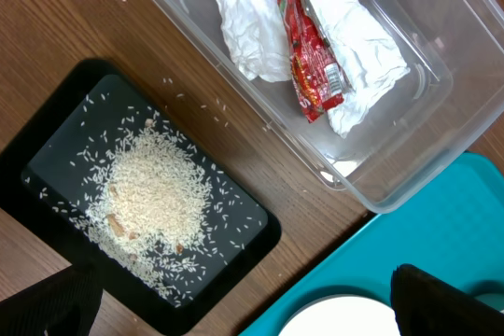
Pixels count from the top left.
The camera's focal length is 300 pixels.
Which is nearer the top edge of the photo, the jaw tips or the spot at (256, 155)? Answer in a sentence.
The spot at (256, 155) is nearer the top of the photo than the jaw tips.

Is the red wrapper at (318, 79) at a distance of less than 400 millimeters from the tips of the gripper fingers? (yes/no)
Yes

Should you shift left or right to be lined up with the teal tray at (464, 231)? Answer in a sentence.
Relative to my fingers, the teal tray at (464, 231) is on my right.

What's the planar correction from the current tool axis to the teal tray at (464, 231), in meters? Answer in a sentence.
The gripper should go 0.276 meters to the right and 0.169 meters down.

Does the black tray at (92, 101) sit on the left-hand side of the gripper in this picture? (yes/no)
Yes

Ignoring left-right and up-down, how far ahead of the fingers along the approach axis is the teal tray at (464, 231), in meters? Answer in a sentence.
The gripper's remaining advance to be level with the teal tray at (464, 231) is 0.239 meters.

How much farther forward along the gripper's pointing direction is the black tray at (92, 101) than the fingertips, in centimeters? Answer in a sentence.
Looking down the gripper's axis, the fingertips are behind the black tray at (92, 101) by 25.9 centimeters.

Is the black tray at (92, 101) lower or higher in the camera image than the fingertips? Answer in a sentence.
The black tray at (92, 101) is higher in the camera image.

